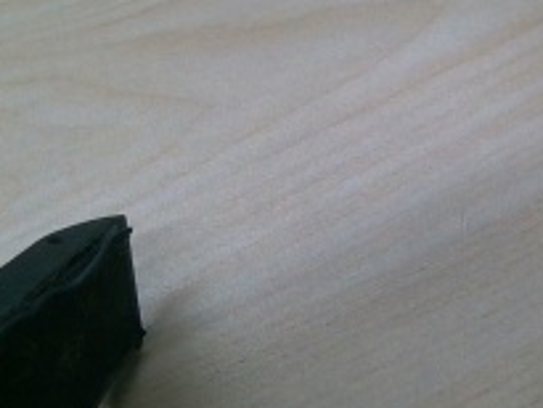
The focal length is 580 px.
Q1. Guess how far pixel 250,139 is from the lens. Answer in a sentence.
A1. The depth of pixel 250,139 is 123 millimeters.

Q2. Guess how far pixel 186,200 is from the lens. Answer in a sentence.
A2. The depth of pixel 186,200 is 118 millimeters.

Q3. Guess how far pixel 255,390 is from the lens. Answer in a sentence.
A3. The depth of pixel 255,390 is 101 millimeters.

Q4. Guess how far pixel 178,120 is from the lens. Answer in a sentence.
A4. The depth of pixel 178,120 is 127 millimeters.

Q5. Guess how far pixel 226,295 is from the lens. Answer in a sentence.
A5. The depth of pixel 226,295 is 109 millimeters.

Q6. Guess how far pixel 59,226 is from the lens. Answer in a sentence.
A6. The depth of pixel 59,226 is 120 millimeters.

